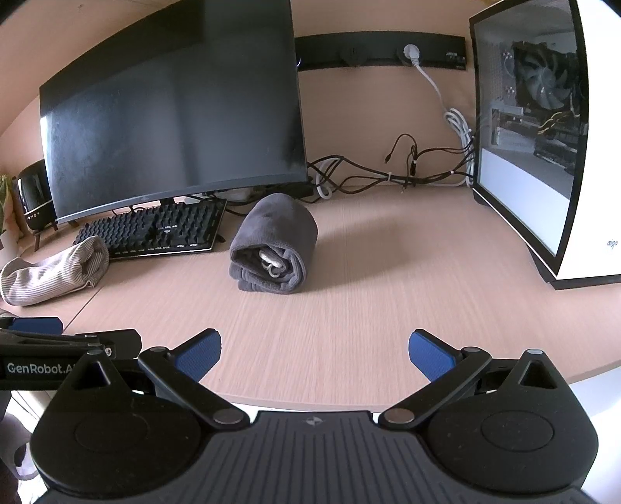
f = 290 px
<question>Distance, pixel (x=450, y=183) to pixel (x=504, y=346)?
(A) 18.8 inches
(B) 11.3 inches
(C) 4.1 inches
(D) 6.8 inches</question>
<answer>(A) 18.8 inches</answer>
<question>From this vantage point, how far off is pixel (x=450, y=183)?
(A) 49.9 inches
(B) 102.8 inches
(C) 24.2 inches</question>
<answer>(C) 24.2 inches</answer>
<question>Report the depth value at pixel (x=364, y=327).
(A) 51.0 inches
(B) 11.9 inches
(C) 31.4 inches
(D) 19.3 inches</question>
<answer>(B) 11.9 inches</answer>
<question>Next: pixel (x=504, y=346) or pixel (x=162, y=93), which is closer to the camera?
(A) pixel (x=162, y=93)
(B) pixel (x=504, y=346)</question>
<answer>(B) pixel (x=504, y=346)</answer>
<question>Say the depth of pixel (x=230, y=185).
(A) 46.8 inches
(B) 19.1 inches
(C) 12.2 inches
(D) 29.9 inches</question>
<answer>(B) 19.1 inches</answer>
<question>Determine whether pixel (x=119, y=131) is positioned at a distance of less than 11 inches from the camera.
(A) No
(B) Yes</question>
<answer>(A) No</answer>
